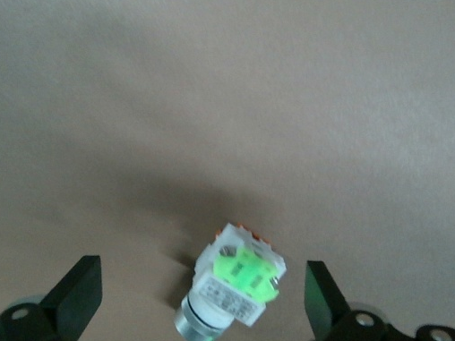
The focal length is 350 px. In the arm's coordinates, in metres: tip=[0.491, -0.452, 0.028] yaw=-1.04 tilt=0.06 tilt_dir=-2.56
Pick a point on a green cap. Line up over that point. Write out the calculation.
Green cap: pixel (232, 284)
Going straight down, the gripper lands at: (204, 273)
Offset right in the picture ≈ 0.014 m
Offset up in the picture ≈ -0.005 m
Picture right, in the arm's axes = (cos(yaw), sin(yaw)) = (cos(-1.04), sin(-1.04)) = (0.506, -0.862)
Picture up, in the arm's axes = (-sin(yaw), cos(yaw)) = (0.862, 0.506)
Move = offset right × picture right + offset up × picture up = 0.014 × (0.506, -0.862) + (-0.005) × (0.862, 0.506) = (0.003, -0.015) m
New position = tip + move = (0.491, -0.452) + (0.003, -0.015) = (0.494, -0.467) m
Length of the move = √(0.003² + (-0.015)²) = 0.015 m
Lined up already (within 0.02 m)? 0.015 < 0.02, so yes
